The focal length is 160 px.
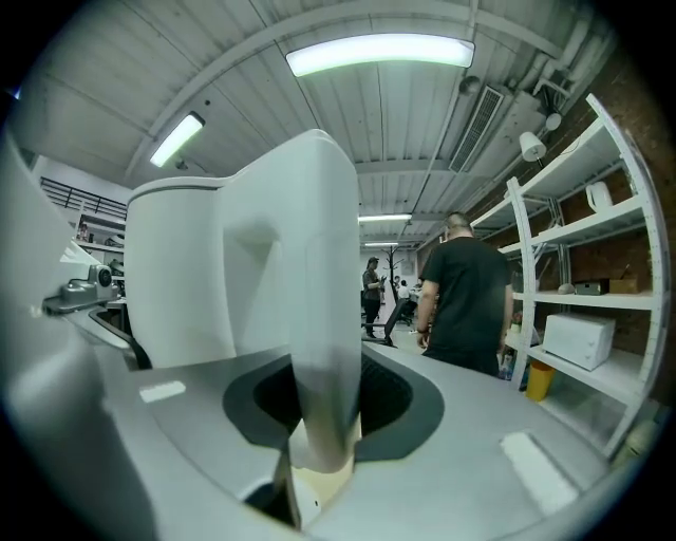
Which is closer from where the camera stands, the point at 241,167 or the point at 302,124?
the point at 302,124

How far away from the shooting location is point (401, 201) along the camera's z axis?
10.637ft

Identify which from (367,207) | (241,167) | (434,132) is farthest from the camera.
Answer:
(367,207)

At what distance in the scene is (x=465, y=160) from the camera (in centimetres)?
146.2

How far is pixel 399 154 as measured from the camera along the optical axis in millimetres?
1914

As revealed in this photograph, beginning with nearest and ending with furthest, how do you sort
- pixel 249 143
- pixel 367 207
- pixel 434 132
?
pixel 434 132 → pixel 249 143 → pixel 367 207

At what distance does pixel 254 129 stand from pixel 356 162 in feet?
4.867

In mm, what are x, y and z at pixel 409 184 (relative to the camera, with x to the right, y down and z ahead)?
(1288, -1524, 2610)

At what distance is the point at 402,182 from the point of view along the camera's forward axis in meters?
2.568

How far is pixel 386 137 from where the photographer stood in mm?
1650

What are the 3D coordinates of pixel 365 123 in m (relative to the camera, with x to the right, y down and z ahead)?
(0.307, -1.663, 1.458)

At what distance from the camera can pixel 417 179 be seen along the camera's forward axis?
95.53 inches

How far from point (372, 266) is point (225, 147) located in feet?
10.619

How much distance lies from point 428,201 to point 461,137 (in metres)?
1.808

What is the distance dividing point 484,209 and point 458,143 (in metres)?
1.243

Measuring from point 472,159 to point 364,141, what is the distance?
4.643ft

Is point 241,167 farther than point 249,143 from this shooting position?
Yes

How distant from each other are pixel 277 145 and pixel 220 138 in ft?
2.595

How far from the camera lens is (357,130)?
1575 mm

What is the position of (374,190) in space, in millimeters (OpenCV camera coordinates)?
(693, -1510, 2938)

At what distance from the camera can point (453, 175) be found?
2139mm

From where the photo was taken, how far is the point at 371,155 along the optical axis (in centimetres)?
200.8

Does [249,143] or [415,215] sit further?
[415,215]
